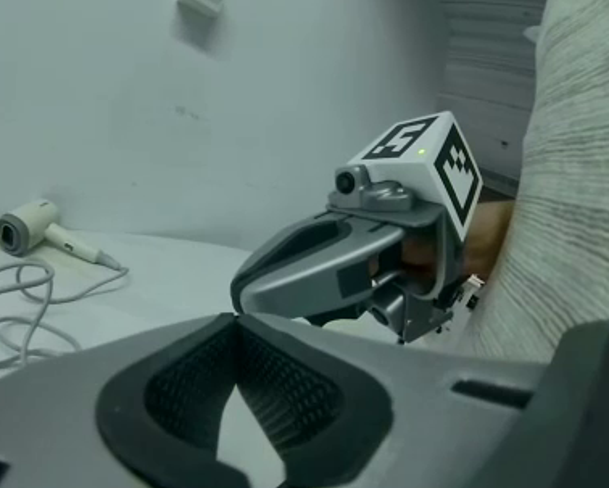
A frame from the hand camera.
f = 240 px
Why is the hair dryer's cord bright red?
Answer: It isn't red; the cord is greyish white.
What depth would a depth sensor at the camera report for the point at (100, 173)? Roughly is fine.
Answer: 357 mm
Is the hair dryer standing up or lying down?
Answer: The hair dryer is lying down on the white surface.
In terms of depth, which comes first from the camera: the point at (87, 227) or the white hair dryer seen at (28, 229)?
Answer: the white hair dryer seen at (28, 229)
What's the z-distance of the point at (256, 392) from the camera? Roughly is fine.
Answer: 101 mm
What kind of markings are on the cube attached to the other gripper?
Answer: It has blocky black-and-white square patterns, like printed tracking tags.
